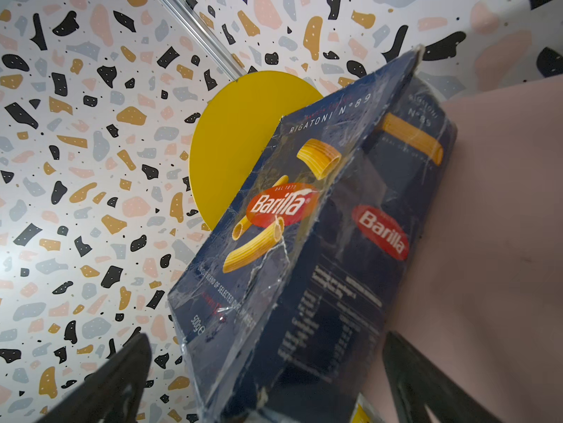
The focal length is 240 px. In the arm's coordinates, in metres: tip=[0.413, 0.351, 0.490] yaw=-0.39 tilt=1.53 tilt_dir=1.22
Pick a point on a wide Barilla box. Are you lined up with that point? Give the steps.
Wide Barilla box: at (283, 294)
Where the gripper would land, going straight down: (264, 344)
Error right in the image ≈ 0.017 m
Error up in the image ≈ 0.009 m
Image right, in the arm's axes = (cos(yaw), sin(yaw)) = (cos(-0.39), sin(-0.39)) = (0.925, -0.380)
Image up, in the arm's axes = (-sin(yaw), cos(yaw)) = (0.380, 0.925)
Move = error right * image right + error up * image up = 0.017 * (0.925, -0.380) + 0.009 * (0.380, 0.925) = (0.019, 0.002) m
Goal = tip + move = (0.413, 0.351) + (0.019, 0.002) = (0.432, 0.353) m
Distance to move = sqrt(0.019^2 + 0.002^2) = 0.019 m
Lined up (within 0.02 m)? 0.019 < 0.02, so yes
